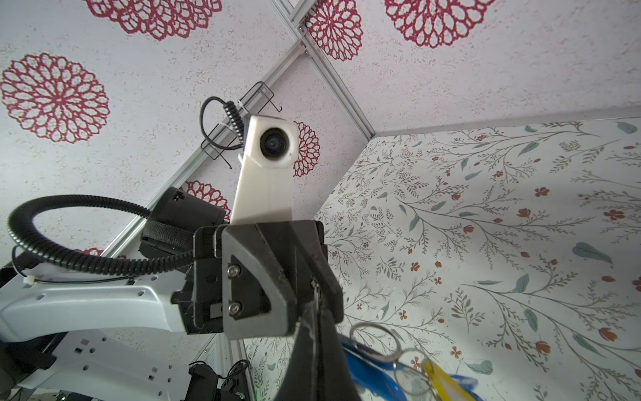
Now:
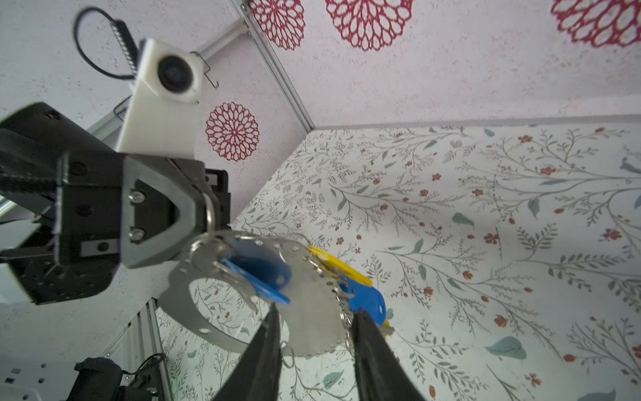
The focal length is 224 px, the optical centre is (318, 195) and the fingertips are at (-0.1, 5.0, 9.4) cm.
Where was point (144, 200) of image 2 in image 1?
[239, 274]
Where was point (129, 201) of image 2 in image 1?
[227, 274]
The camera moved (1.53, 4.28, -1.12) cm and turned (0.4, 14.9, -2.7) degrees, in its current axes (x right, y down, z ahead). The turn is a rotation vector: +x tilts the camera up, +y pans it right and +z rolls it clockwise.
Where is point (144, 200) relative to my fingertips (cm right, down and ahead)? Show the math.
In image 1: (239, 274)
Lens distortion: small
Corrected for the turn = (239, 274) rotated by (-0.4, -14.9, 2.7) degrees = (160, 281)
Shift in y = 281 - 200 = 81 px
Pixels from centre = 281 - 195 = 86 px
Depth = (focal length × move down - pixels from centre × move ahead) / shift = (224 × 4.28 - 86 × (-1.12)) / 81 = (958.72 - (-96.32)) / 81 = 1055.04 / 81 = 13.0 cm
Right of the camera = (x - centre x) × depth / focal length = (144 - 318) × 13.0 / 224 = -10.1 cm
Down from the camera = (y - centre y) × depth / focal length = (200 - 195) × 13.0 / 224 = 0.3 cm
Offset = (right, down, depth) - fingertips = (-10.1, 0.3, 13.0) - (-0.1, 5.0, 9.4) = (-10.0, -4.7, 3.6) cm
Would closing now pinch that exact spot? no
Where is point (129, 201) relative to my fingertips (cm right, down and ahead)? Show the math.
In image 1: (227, 274)
Lens distortion: small
Corrected for the turn = (227, 274) rotated by (-0.4, -14.9, 2.7) degrees = (144, 282)
Shift in y = 282 - 201 = 81 px
Pixels from centre = 282 - 195 = 87 px
Depth = (focal length × move down - pixels from centre × move ahead) / shift = (224 × 4.28 - 87 × (-1.12)) / 81 = (958.72 - (-97.44)) / 81 = 1056.16 / 81 = 13.0 cm
Right of the camera = (x - centre x) × depth / focal length = (129 - 318) × 13.0 / 224 = -11.0 cm
Down from the camera = (y - centre y) × depth / focal length = (201 - 195) × 13.0 / 224 = 0.3 cm
Offset = (right, down, depth) - fingertips = (-11.0, 0.3, 13.0) - (-0.1, 5.0, 9.4) = (-10.9, -4.7, 3.6) cm
Would closing now pinch that exact spot? no
